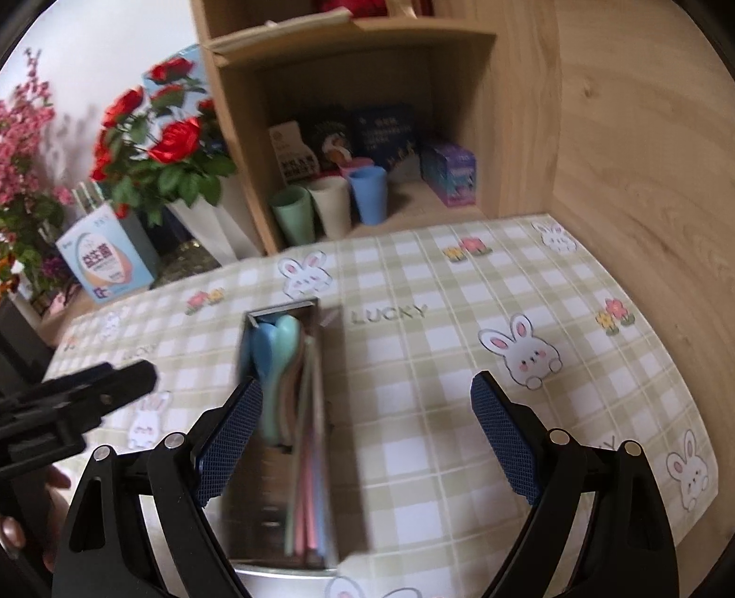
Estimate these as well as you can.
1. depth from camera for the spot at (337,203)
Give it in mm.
About 499 mm.
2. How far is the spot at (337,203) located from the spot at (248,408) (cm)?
I'd say 45.4 cm.
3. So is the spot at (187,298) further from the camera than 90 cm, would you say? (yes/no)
no
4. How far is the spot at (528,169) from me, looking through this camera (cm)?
I'd estimate 42.2 cm.
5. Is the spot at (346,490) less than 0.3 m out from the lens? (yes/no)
yes
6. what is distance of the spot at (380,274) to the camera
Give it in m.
I'd say 0.412 m.
